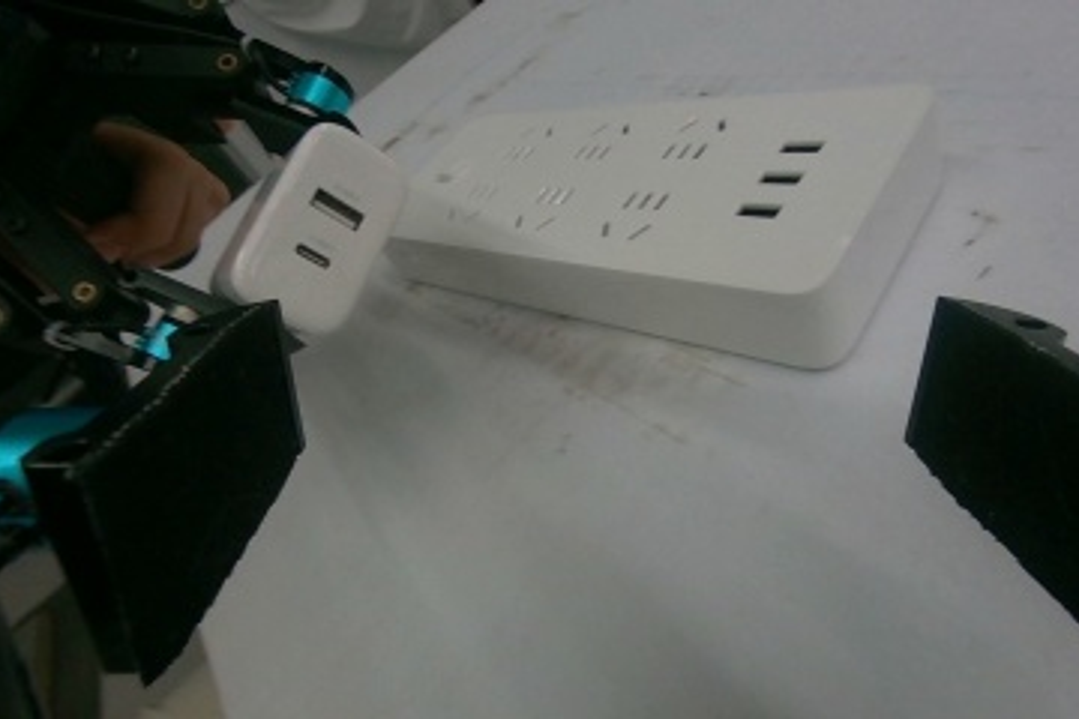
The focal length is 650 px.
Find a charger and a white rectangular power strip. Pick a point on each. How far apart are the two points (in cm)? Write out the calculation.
Charger: pixel (310, 235), depth ~ 14.8 cm
White rectangular power strip: pixel (699, 220), depth ~ 18.9 cm
Gap across the image ~ 9.9 cm
Depth gap = 18.9 - 14.8 = 4.1 cm
Distance = sqrt(gap across the image**2 + depth gap**2) = sqrt(9.9**2 + 4.1**2) = 10.7 cm
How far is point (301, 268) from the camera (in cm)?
14.7
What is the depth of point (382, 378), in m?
0.265
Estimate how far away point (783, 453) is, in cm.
16.2
